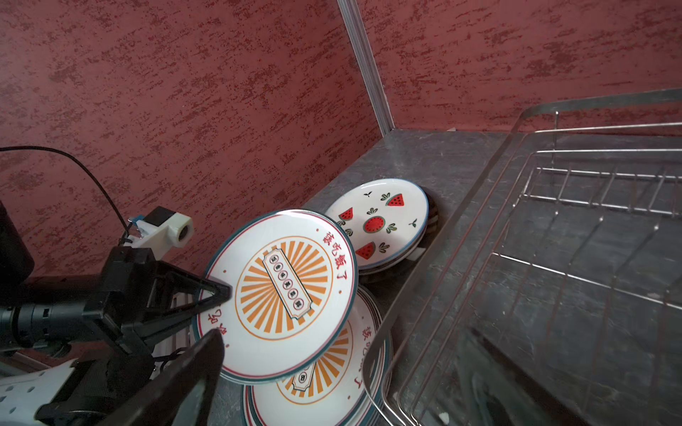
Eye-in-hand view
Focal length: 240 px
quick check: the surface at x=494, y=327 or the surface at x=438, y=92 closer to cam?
the surface at x=494, y=327
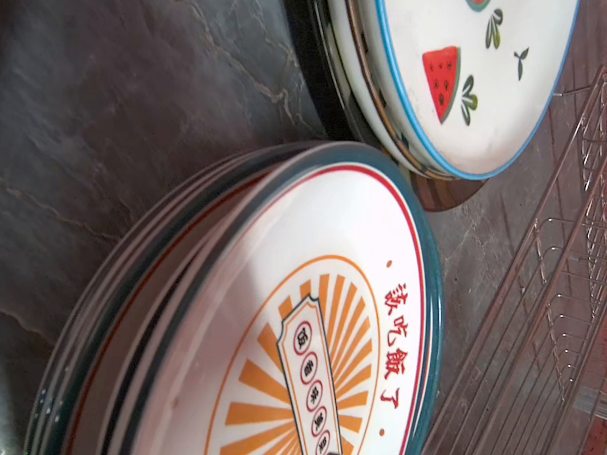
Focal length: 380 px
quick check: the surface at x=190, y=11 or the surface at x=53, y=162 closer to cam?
the surface at x=53, y=162
